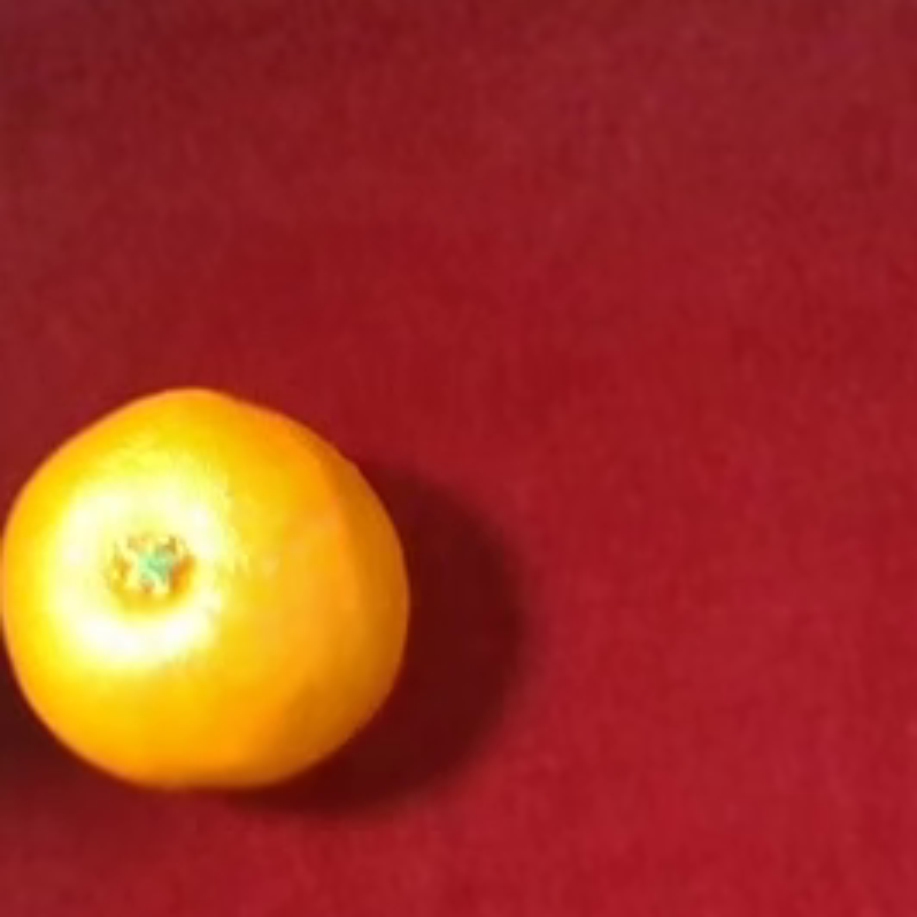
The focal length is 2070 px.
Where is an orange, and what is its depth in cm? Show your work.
Pixel: (201, 567)
Opposite edges: (203, 391), (203, 784)
Size in pixels = 784 − 391 = 393 px
True size ≈ 7.5 cm
Distance = focal length × true size / size in pixels = 2070 × 7.5 / 393 = 39.5 cm
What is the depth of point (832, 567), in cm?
42.6
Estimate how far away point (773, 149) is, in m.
0.445
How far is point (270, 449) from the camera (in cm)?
38.9
